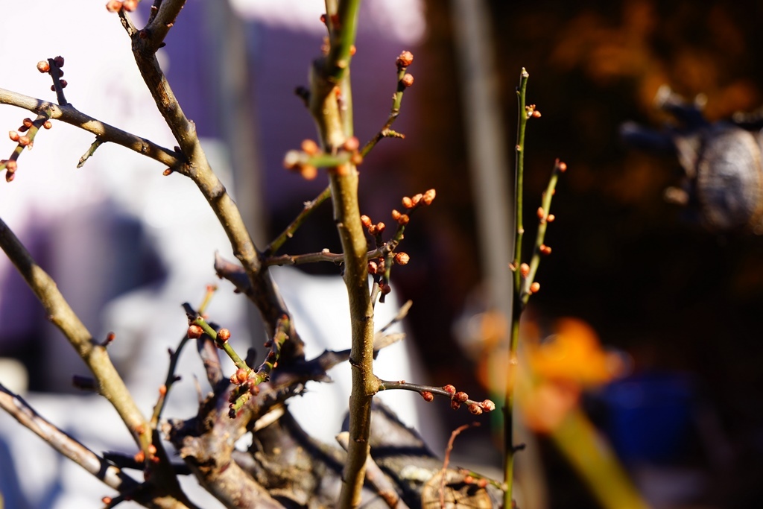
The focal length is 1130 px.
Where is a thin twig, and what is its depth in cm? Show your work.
Location: (296, 222)
Edges: (265, 255), (330, 188)
Size in pixels = √((330 − 265)² + (255 − 188)²) = 93 px
Real size ≈ 5.8 cm
Distance from the camera = focal length × real size ÷ size in pixels = 1130 × 5.8 ÷ 93 = 70.5 cm
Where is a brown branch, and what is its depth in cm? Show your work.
Location: (211, 180)
Edges: (122, 12), (293, 357)
Size in pixels = √((293 − 122)² + (357 − 12)²) = 385 px
Real size ≈ 22.8 cm
Distance from the camera = focal length × real size ÷ size in pixels = 1130 × 22.8 ÷ 385 = 66.9 cm
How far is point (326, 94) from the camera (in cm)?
52.4
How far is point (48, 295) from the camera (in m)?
0.705
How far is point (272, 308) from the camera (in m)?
0.732
